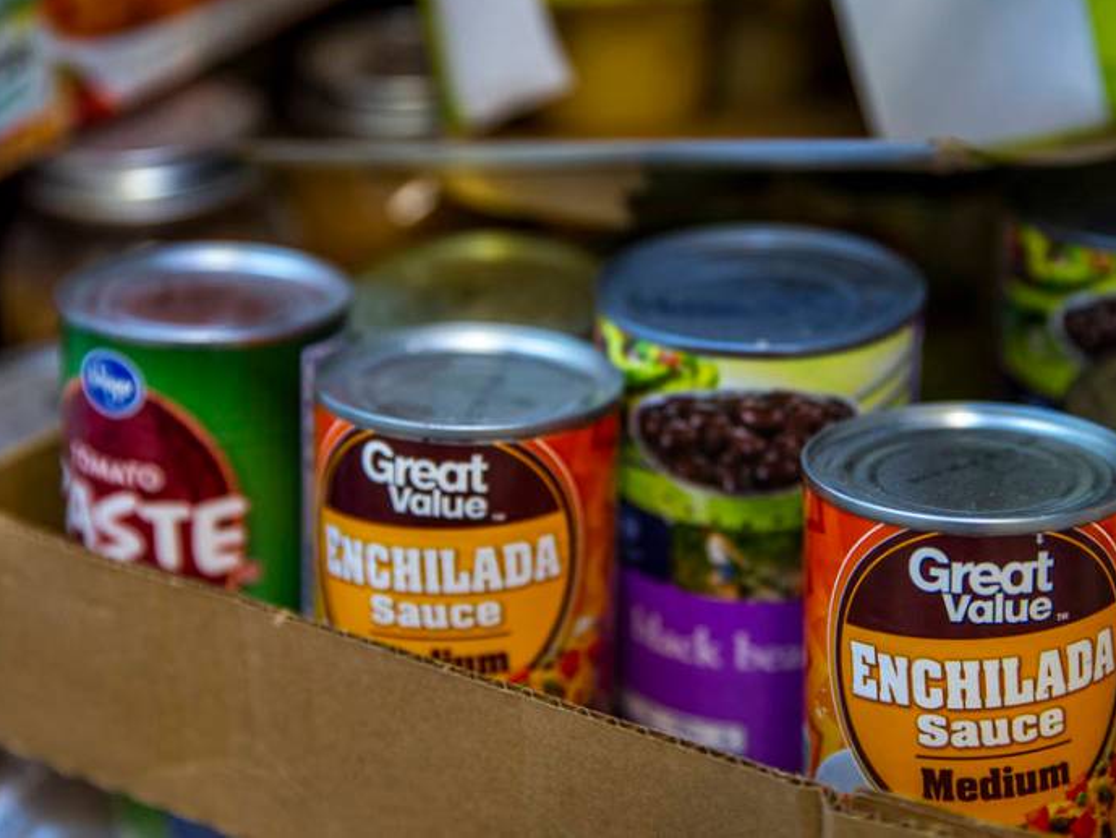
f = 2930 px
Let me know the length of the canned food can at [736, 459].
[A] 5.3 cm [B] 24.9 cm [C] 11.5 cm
[C] 11.5 cm
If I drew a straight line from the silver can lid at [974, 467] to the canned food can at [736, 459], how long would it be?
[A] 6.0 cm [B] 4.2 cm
[A] 6.0 cm
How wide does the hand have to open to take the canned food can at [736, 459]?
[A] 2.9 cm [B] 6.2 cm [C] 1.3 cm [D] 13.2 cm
[B] 6.2 cm
